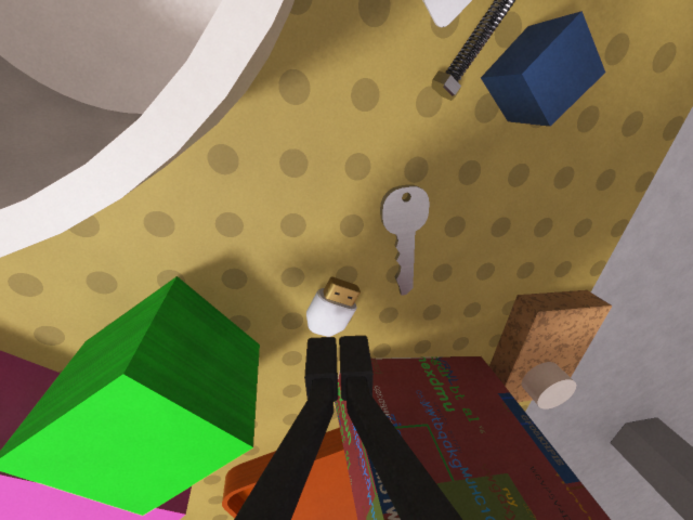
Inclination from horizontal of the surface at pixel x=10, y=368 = 90 deg
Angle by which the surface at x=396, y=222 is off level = 0 deg
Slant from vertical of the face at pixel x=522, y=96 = 0 deg
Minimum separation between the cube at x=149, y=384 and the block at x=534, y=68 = 5.4 inches
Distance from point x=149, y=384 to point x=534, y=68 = 5.7 inches
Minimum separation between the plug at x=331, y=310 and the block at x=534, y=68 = 3.6 inches
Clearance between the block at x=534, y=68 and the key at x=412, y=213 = 1.6 inches
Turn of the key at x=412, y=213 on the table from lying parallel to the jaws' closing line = 86 deg
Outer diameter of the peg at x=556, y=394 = 0.9 inches
